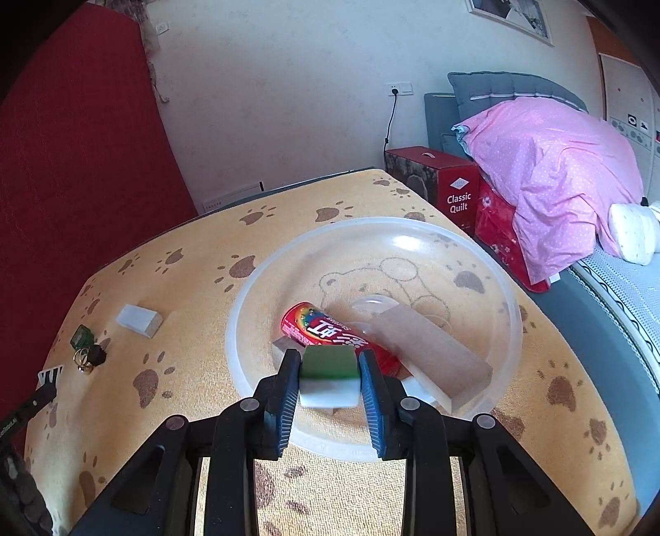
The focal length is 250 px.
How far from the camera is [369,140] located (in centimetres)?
134.5

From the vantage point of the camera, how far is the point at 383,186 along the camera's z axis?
0.410 metres

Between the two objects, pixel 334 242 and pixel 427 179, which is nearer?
pixel 334 242

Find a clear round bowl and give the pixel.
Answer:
[248,297]

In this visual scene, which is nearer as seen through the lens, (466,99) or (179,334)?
(179,334)

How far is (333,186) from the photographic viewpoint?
1.438ft

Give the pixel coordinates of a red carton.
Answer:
[454, 186]

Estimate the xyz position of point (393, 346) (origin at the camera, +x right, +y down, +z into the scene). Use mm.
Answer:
(38, 35, 153)

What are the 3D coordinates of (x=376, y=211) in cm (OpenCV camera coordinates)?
(6.3, -11.2, 34.5)

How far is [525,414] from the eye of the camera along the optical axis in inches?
4.86

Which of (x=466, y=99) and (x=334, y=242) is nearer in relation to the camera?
(x=334, y=242)

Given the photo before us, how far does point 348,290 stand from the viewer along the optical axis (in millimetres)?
241

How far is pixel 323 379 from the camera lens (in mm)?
109

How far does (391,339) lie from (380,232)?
0.471 ft

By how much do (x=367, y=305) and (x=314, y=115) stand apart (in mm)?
1432

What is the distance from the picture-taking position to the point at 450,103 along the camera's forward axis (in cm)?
110.1

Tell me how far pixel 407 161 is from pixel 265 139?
816 mm

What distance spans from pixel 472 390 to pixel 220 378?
7.39 inches

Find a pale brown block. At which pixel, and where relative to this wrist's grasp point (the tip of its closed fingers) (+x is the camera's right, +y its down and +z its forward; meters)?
(433,351), offset (0.059, -0.001, 0.010)

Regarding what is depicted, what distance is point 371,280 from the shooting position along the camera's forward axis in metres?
0.246

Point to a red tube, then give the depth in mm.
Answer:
[330,334], 171 mm
